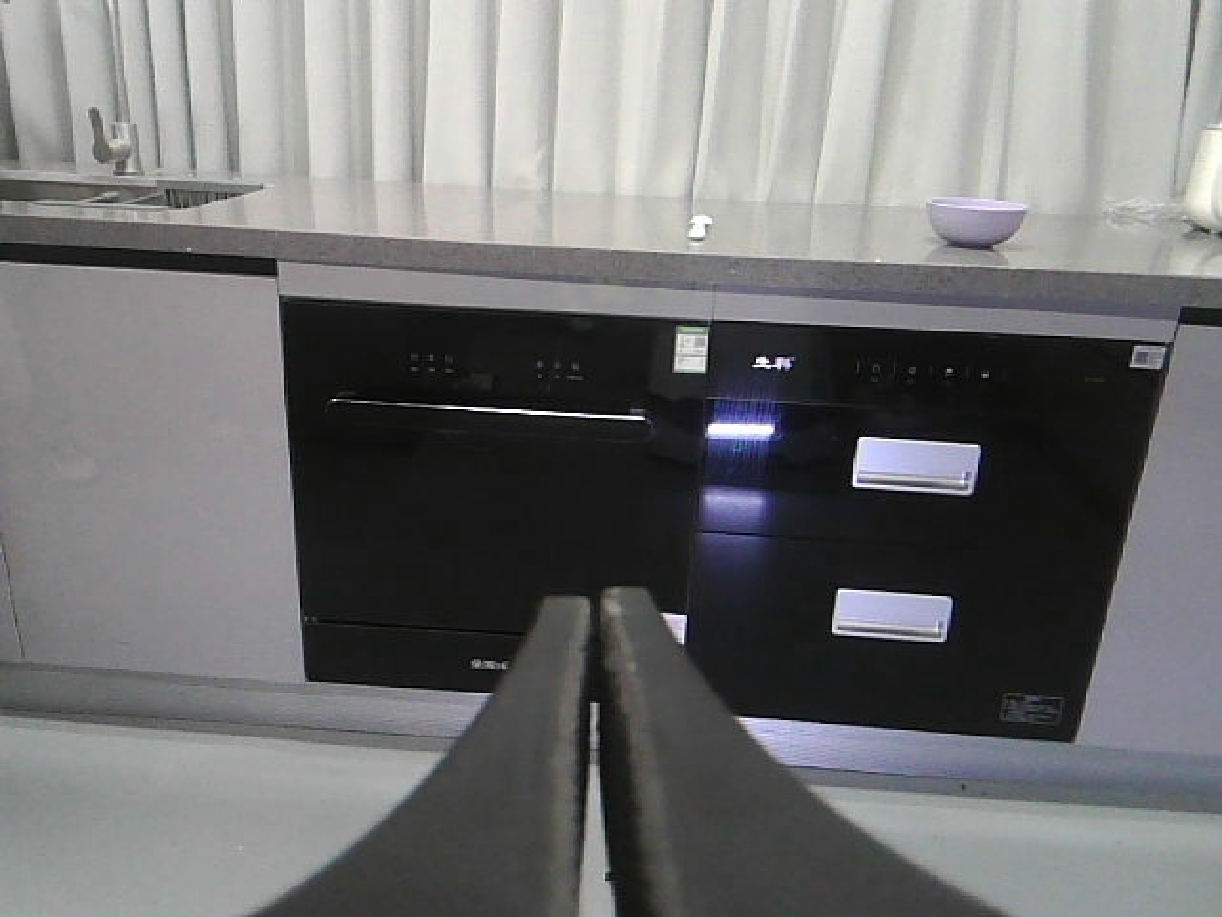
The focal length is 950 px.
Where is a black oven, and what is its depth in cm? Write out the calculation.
Position in the image: (493, 459)
Edges: (295, 489), (693, 511)
Apparent span = √((693 − 295)² + (511 − 489)²) = 399 px
Actual span ≈ 56.9 cm
Distance = focal length × actual span ÷ apparent span = 950 × 56.9 ÷ 399 = 135.5 cm
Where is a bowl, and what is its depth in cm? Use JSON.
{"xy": [965, 220], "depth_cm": 128.2}
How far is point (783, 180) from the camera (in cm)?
178.5
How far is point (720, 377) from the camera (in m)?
1.277
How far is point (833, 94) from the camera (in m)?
1.726
